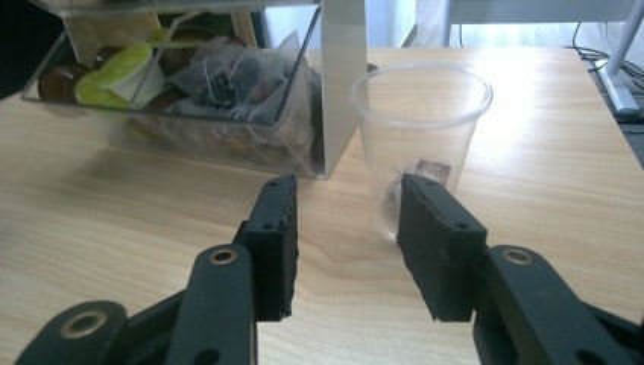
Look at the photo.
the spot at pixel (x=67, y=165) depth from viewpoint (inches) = 13
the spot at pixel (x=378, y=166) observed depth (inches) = 7
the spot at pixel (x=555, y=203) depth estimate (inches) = 9
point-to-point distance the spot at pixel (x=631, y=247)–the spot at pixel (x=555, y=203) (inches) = 2
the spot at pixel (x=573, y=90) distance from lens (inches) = 13
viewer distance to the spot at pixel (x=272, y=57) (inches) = 10
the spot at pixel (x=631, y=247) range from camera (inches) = 7
